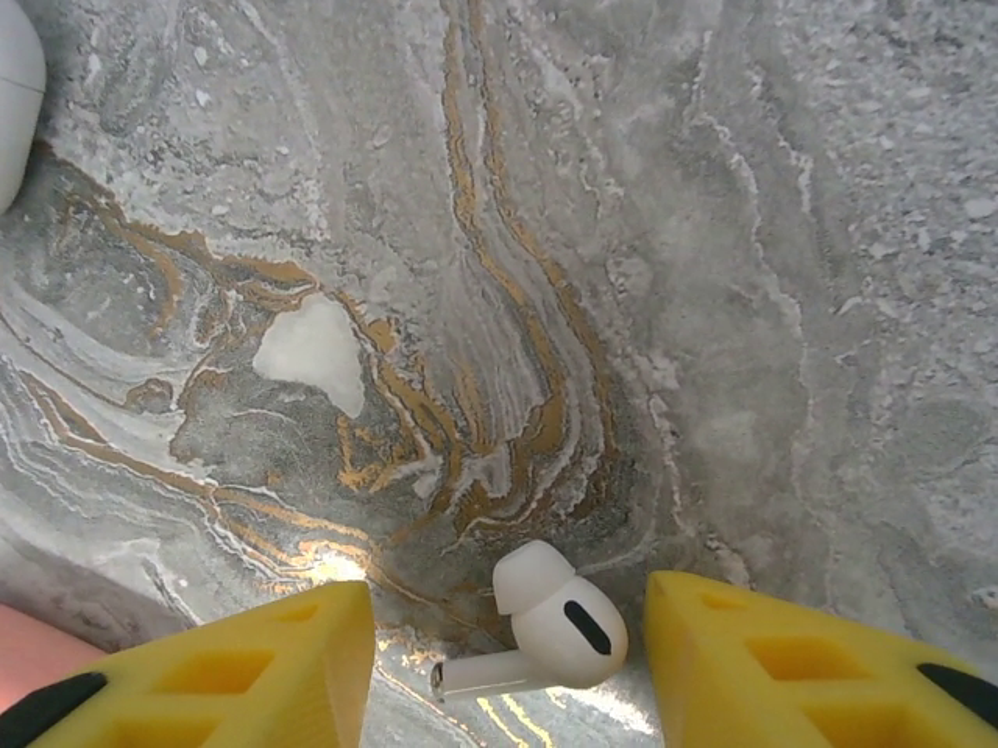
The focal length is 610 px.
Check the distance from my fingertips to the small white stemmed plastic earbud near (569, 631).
0.011 meters
